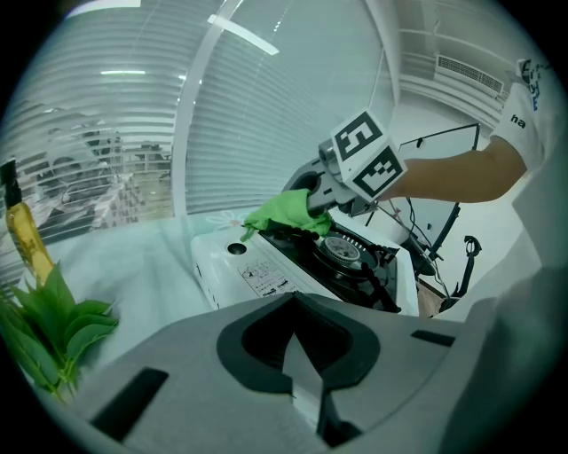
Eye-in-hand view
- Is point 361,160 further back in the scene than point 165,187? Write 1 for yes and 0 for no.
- 0
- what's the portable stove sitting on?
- a table with a pale cover
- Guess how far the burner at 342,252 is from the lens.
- 0.222 m
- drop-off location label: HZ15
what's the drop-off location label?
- The drop-off location label is HZ15.
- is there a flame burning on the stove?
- No, there's no flame visible on the stove.
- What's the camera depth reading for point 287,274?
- 0.140 m
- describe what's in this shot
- A fisheye view of a person using a marker-tagged gripper to hold a green cloth against a portable gas stove, with green leaves and a bottle of yellow liquid off to the left and window blinds behind.
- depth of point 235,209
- 0.439 m
